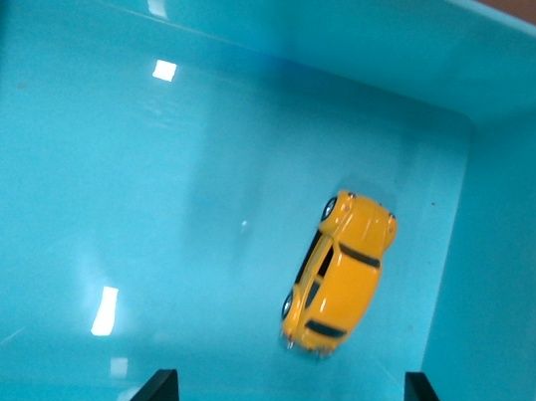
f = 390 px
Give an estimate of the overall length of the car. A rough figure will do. 110 millimetres
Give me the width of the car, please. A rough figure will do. 52 millimetres
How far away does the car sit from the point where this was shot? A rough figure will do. 241 millimetres
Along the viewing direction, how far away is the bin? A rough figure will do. 235 millimetres
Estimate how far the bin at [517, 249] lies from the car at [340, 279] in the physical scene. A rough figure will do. 110 millimetres
